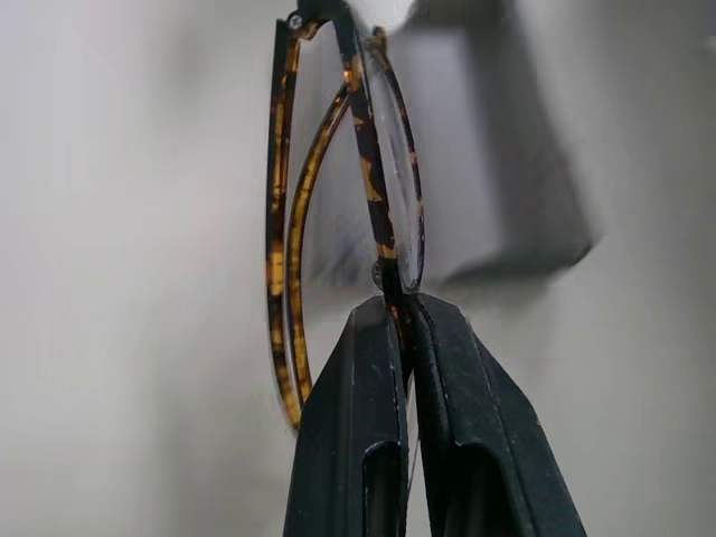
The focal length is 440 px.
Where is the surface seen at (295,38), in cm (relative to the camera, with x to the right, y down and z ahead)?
(-1.4, -5.6, 10.7)

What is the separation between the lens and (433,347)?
0.242 ft

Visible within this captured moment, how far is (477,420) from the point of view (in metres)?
0.062

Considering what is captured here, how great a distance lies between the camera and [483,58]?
226mm

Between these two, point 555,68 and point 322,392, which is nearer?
point 322,392

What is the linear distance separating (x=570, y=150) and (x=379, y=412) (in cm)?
19.3

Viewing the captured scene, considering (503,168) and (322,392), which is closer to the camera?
(322,392)

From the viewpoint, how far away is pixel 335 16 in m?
0.087

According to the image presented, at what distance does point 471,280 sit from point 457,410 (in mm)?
136

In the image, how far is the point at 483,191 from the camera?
0.205 meters

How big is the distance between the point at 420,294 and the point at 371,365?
2.5 centimetres

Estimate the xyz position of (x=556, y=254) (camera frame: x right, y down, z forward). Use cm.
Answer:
(9.0, -0.6, 19.5)

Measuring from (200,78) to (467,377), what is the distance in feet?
0.717

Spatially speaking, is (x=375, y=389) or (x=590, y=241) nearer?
(x=375, y=389)

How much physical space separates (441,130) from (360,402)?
17.9 cm

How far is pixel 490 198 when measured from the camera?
204 millimetres

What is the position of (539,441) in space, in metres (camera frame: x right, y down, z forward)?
(0.026, 0.024, 0.061)

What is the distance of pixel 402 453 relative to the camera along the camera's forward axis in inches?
2.37

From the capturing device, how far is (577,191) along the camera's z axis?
20.2 centimetres

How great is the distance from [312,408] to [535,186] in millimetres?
176

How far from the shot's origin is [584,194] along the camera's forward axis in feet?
0.663
